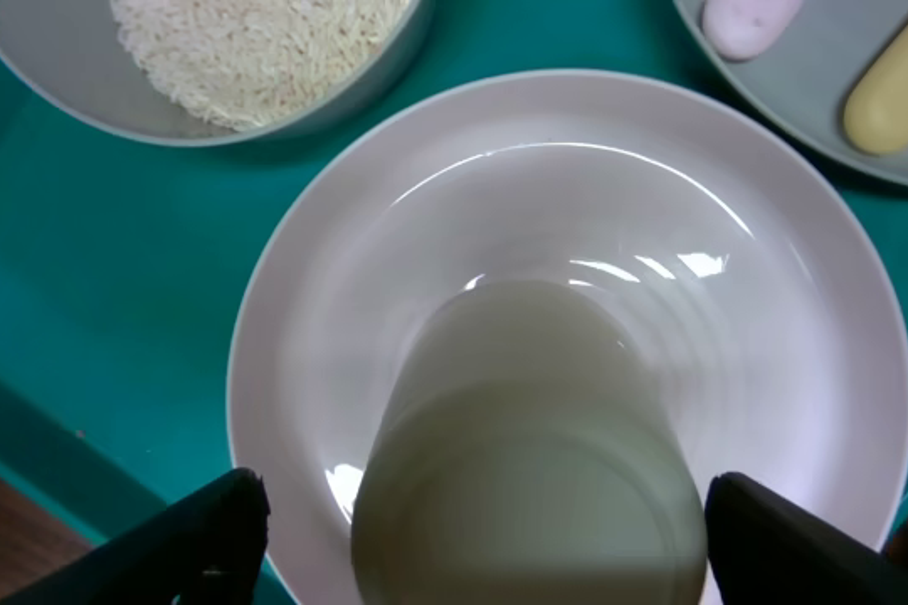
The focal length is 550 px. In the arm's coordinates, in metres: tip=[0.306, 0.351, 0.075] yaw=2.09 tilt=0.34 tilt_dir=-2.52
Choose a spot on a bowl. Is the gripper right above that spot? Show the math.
Bowl: pixel (54, 41)
Going straight down, the gripper lands at: (482, 500)
Offset right in the picture ≈ -0.109 m
Offset up in the picture ≈ 0.095 m
Picture right, in the arm's axes = (cos(yaw), sin(yaw)) = (cos(2.09), sin(2.09)) = (-0.496, 0.868)
Picture up, in the arm's axes = (-sin(yaw), cos(yaw)) = (-0.868, -0.496)
Move = offset right × picture right + offset up × picture up = -0.109 × (-0.496, 0.868) + 0.095 × (-0.868, -0.496) = (-0.028, -0.142) m
New position = tip + move = (0.306, 0.351) + (-0.028, -0.142) = (0.278, 0.209) m
Distance to move = √((-0.028)² + (-0.142)²) = 0.145 m
Lined up (within 0.02 m)? 0.145 ≥ 0.02, so no
